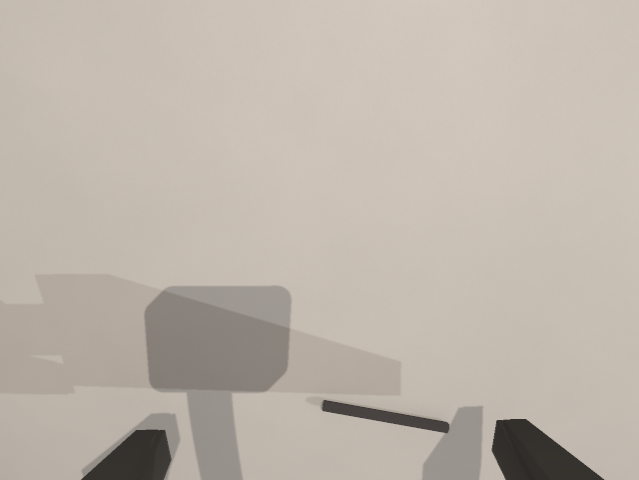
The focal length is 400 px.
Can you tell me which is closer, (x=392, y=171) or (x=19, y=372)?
(x=392, y=171)

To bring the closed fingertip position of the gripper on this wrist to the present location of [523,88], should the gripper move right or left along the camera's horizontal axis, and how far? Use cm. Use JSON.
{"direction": "right", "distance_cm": 5.1}

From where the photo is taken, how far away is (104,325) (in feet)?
0.448

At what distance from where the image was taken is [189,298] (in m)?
0.132

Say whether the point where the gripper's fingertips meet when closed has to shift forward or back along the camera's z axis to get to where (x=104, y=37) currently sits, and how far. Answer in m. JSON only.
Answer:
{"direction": "back", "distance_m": 0.018}

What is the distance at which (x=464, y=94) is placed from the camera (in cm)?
10.9

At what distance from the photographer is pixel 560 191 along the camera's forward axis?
0.385ft

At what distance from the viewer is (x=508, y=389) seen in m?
0.141

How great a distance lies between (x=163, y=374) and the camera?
143 mm

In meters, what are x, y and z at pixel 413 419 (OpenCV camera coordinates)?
(0.034, 0.064, 0.144)

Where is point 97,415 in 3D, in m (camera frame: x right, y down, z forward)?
(-0.083, 0.065, 0.150)

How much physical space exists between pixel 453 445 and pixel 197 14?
0.164 metres

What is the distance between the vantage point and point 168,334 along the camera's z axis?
13.7cm

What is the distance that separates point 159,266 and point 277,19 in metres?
0.080

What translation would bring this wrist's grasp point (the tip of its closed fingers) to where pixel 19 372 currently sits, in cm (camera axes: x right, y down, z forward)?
(-11.1, -1.4, 1.9)

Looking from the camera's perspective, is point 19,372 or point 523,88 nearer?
point 523,88

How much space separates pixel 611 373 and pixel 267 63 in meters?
0.150

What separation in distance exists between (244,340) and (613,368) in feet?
0.414

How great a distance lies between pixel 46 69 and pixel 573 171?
149 mm

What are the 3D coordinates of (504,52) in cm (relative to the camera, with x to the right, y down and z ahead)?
(4.8, -4.9, 10.5)

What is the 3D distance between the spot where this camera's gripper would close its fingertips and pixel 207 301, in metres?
0.058

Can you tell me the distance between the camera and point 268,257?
0.416 feet

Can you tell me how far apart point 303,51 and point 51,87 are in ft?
0.230

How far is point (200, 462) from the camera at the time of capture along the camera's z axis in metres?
0.157
